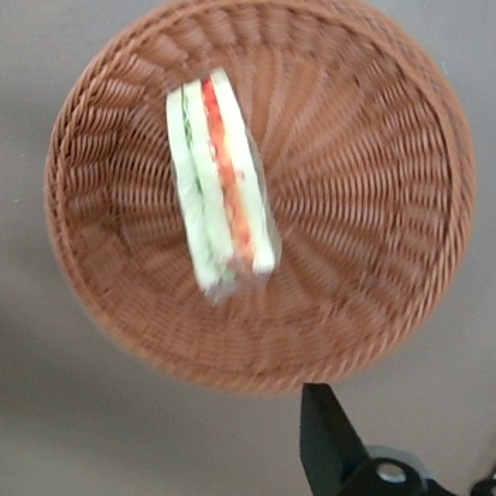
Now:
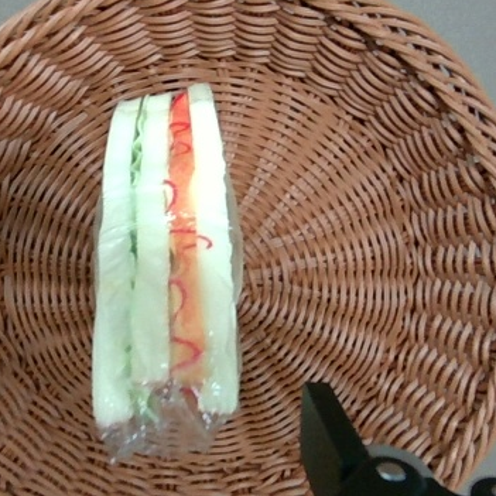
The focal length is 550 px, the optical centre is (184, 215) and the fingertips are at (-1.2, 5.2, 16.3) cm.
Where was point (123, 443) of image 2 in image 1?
[218, 293]
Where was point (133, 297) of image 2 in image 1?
[205, 217]
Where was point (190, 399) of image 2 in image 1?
[247, 265]
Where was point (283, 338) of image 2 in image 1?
[312, 222]
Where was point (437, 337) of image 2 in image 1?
[417, 201]
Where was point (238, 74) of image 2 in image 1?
[242, 52]
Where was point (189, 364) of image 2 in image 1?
[243, 244]
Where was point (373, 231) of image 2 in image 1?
[359, 138]
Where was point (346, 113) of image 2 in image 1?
[323, 64]
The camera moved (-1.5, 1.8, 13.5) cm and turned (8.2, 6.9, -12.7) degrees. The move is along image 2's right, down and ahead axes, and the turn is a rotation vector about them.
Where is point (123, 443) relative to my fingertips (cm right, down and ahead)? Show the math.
Same point in image 1: (218, 293)
Lens distortion: small
Without the rotation = (218, 293) rotated by (-8.2, -6.9, 12.7) degrees = (125, 374)
Shift in y = 374 − 443 = -69 px
Pixels from centre = 374 − 215 = 159 px
Depth = (focal length × move down − pixels from centre × move ahead) ÷ shift = (550 × 1.8 − 159 × 13.5) ÷ (-69) = (990 − 2146.5) ÷ (-69) = -1156.5 ÷ (-69) = 16.8 cm
Right of the camera = (x − centre x) × depth ÷ focal length = (123 − 184) × 16.8 ÷ 550 = -1.9 cm
Down from the camera = (y − centre y) × depth ÷ focal length = (443 − 215) × 16.8 ÷ 550 = 7.0 cm
Offset = (right, down, depth) − fingertips = (-1.9, 7.0, 16.8) − (-1.2, 5.2, 16.3) = (-0.7, 1.8, 0.5) cm
Is that point where the fingertips would close? no
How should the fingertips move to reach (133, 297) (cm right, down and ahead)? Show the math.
Same point in image 1: (205, 217)
Lens distortion: small
Without the rotation = (205, 217) rotated by (-8.2, -6.9, 12.7) degrees = (129, 293)
Shift in x = 129 − 133 = -4 px, too small to triangulate
Estimated depth ≈ 18.7 cm
Right of the camera = (x − centre x) × depth ÷ focal length = (133 − 184) × 18.7 ÷ 550 = -1.7 cm
Down from the camera = (y − centre y) × depth ÷ focal length = (297 − 215) × 18.7 ÷ 550 = 2.8 cm
Offset = (right, down, depth) − fingertips = (-1.7, 2.8, 18.7) − (-1.2, 5.2, 16.3) = (-0.5, -2.4, 2.4) cm
Is that point where the fingertips would close? no
